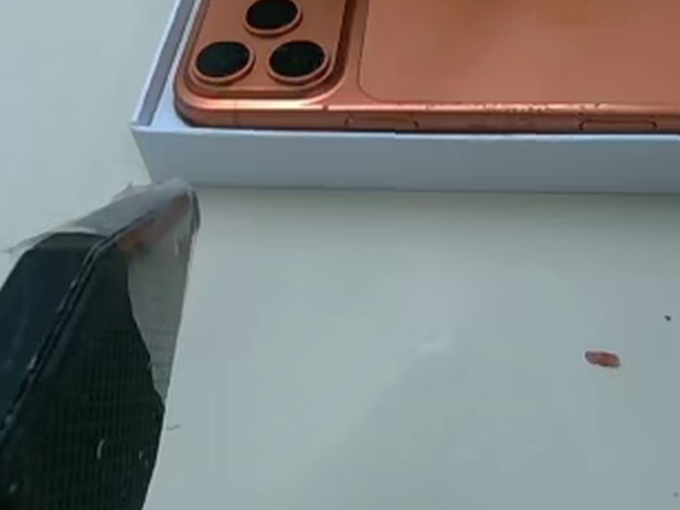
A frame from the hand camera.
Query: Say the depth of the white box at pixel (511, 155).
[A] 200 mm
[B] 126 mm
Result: A
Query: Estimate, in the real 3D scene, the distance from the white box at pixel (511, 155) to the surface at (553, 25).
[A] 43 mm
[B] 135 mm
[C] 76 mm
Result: A
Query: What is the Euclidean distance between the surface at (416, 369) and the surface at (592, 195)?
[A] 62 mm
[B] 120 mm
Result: A
